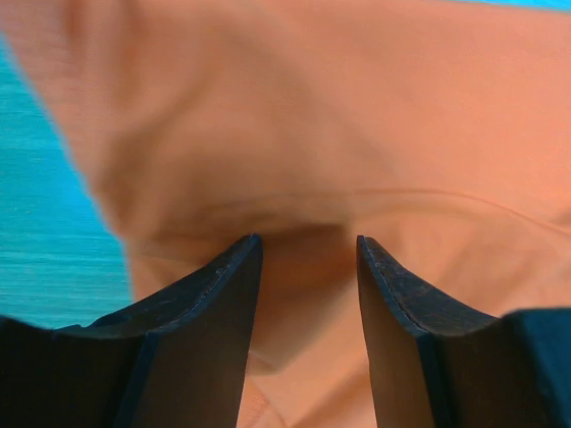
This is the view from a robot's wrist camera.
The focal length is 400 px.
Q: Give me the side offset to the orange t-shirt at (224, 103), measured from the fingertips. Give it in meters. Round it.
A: 0.03 to the left
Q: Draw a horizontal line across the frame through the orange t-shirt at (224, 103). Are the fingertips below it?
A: yes
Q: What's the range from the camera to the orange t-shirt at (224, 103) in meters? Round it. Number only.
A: 0.14
